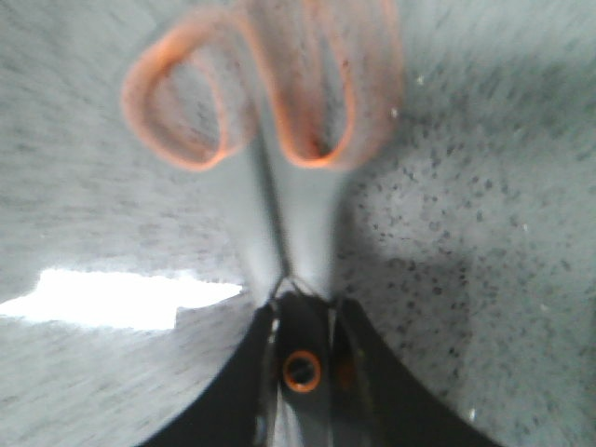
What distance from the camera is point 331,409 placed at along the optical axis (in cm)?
7.1

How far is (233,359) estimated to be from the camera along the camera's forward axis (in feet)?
0.280

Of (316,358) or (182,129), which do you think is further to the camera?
(182,129)

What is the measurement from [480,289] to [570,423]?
0.051m

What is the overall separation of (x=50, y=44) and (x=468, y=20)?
134 mm

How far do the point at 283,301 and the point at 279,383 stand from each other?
0.086 feet

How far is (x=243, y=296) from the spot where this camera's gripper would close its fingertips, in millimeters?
38

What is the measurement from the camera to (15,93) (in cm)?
15.1

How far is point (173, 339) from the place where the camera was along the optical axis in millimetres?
150

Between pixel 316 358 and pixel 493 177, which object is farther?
pixel 493 177

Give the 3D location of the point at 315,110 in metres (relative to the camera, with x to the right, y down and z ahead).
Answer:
(0.004, -0.034, 0.150)

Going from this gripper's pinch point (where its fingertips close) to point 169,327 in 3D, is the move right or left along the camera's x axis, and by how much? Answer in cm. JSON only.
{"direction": "left", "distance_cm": 4.4}

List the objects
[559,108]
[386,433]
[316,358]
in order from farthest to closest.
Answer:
[559,108] > [316,358] > [386,433]

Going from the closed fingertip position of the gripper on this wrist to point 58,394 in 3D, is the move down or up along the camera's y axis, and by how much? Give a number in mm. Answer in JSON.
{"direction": "down", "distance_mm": 28}

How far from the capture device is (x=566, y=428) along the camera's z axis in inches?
5.76

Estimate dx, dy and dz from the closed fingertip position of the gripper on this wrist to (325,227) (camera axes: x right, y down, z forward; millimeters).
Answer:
(7, -27, 30)

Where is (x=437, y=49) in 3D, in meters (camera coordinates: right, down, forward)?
(0.043, -0.052, 0.144)

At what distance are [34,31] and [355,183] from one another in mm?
116

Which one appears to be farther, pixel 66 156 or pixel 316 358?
pixel 66 156

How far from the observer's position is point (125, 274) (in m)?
0.151

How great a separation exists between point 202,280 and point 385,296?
60 millimetres

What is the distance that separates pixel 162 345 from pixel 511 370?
0.370 ft

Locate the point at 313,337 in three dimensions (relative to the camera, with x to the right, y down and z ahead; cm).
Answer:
(0.3, 2.7, 10.0)

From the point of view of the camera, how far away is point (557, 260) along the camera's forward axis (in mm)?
145

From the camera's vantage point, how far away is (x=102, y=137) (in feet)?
0.491

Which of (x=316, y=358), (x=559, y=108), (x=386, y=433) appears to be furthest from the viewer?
(x=559, y=108)

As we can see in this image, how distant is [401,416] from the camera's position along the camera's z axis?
2.65 inches
